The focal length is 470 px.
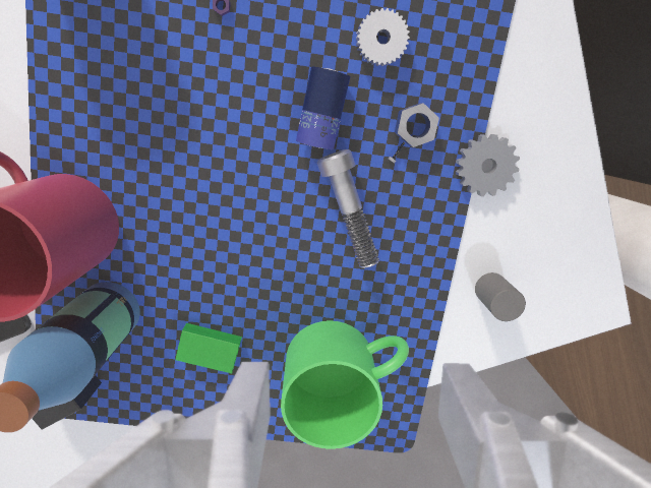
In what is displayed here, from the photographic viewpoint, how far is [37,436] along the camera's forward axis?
0.50m

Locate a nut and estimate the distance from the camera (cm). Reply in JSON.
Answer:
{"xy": [426, 133], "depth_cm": 39.9}

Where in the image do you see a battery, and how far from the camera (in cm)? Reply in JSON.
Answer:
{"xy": [322, 108], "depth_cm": 37.5}

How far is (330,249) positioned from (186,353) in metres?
0.17

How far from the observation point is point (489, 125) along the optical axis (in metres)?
0.42

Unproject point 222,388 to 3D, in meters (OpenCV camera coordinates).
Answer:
(-0.106, 0.149, 0.481)

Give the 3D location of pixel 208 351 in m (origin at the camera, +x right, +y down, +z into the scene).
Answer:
(-0.113, 0.103, 0.449)

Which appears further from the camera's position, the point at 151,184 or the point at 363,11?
the point at 151,184

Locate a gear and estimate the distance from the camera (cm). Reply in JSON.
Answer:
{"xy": [393, 34], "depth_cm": 37.7}

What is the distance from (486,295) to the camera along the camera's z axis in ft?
1.41

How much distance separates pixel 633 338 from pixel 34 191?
5.102 ft

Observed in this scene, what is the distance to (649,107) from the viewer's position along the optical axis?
75.7 centimetres

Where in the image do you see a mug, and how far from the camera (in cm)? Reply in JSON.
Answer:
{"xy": [335, 389], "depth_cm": 48.0}

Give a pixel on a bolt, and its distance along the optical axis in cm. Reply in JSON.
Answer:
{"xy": [350, 204], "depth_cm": 40.5}

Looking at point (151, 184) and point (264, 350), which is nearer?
point (151, 184)

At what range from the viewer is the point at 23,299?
0.36m

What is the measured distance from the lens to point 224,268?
0.45 m

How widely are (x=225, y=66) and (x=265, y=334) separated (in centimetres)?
25.2

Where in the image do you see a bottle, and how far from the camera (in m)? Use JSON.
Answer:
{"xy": [65, 353], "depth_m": 0.338}

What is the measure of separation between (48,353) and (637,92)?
89.9 centimetres

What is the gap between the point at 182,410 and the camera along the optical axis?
0.49 metres

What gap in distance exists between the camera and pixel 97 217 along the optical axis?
392 mm

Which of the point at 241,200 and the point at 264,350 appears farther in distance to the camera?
the point at 264,350
